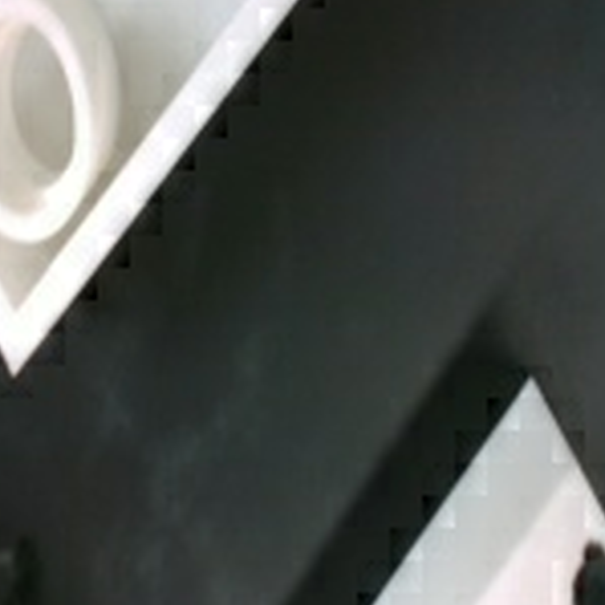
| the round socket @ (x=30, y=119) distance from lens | 16.6 cm. |
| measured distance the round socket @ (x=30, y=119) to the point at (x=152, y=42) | 3.5 cm. |
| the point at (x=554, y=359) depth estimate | 18.7 cm. |
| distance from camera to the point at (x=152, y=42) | 16.5 cm. |
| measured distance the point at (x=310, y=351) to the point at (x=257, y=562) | 4.1 cm. |
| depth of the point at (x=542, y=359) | 18.7 cm. |
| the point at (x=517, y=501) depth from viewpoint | 17.5 cm. |
